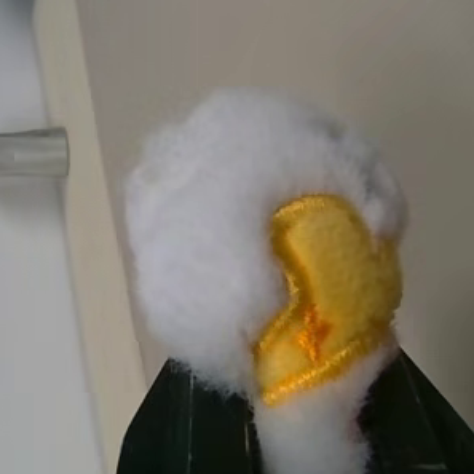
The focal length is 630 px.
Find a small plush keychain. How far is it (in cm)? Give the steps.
Pixel: (265, 216)
Opposite edges: (158, 336), (397, 348)
Size in pixels = sqrt((397 - 158)**2 + (348 - 336)**2) = 239 px
Real size ~ 2.6 cm
Depth = focal length * real size / size in pixels = 630 * 2.6 / 239 = 6.9 cm
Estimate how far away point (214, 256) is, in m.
0.065
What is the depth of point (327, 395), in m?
0.063
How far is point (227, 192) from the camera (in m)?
0.066
